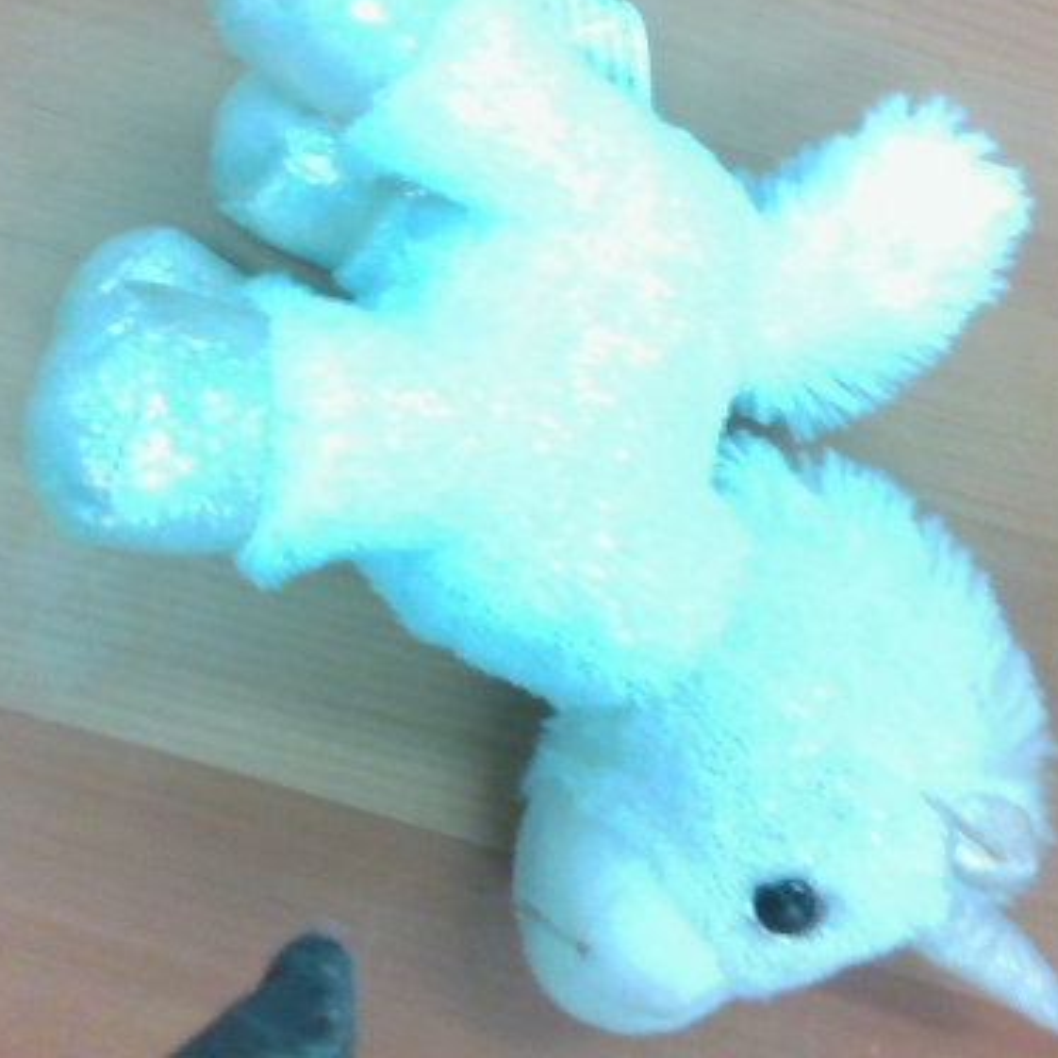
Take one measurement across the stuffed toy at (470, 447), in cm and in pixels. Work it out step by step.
True size ≈ 18.7 cm
Edges: (66, 291), (1024, 662)
Apparent size = √((1024 - 66)² + (662 - 291)²) = 1027 px
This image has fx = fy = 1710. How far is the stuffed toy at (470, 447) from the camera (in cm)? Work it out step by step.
Depth = focal length · true size / apparent size = 1710 · 18.7 / 1027 = 31.1 cm
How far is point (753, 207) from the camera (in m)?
0.314
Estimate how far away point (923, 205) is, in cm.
31.9
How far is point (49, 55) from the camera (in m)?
0.348
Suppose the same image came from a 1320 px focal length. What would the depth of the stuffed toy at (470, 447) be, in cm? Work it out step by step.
Depth = focal length · true size / apparent size = 1320 · 18.7 / 1027 = 24.0 cm
